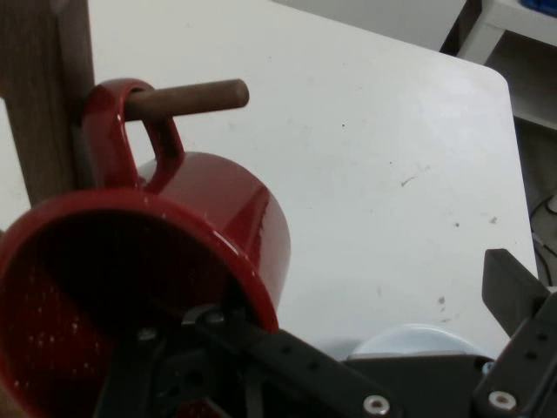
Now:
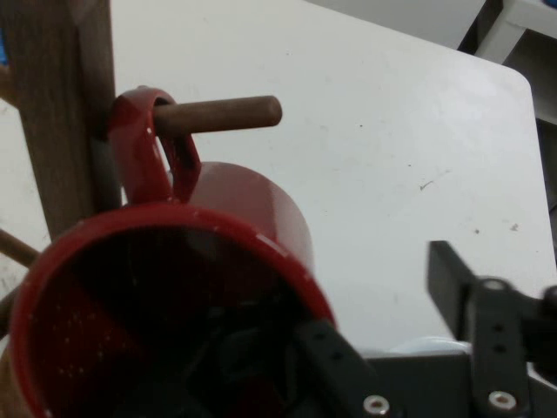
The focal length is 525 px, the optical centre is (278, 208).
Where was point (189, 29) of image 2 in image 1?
[173, 32]
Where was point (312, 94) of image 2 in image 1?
[296, 94]
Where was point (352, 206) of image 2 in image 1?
[336, 202]
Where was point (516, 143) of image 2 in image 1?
[494, 139]
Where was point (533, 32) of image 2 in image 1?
[512, 33]
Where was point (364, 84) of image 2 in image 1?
[346, 85]
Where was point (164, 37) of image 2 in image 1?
[149, 41]
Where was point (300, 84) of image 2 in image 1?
[284, 84]
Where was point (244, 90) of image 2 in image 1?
hidden
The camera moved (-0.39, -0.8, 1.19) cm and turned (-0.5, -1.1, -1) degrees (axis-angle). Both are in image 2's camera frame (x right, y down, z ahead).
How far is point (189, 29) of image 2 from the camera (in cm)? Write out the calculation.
Match in image 1: (173, 32)
Lens distortion: small
With the camera's turn undone = (173, 32) rotated by (0.5, 1.1, 1) degrees = (186, 26)
Parallax in x = 186 - 189 = -3 px, too small to triangulate
Depth by eye ≈ 61.7 cm
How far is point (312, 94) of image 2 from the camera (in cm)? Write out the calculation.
Match in image 1: (296, 94)
Lens distortion: small
With the camera's turn undone = (296, 94) rotated by (0.5, 1.1, 1) degrees = (308, 90)
Parallax in x = 308 - 312 = -4 px, too small to triangulate
Depth by eye ≈ 60.4 cm
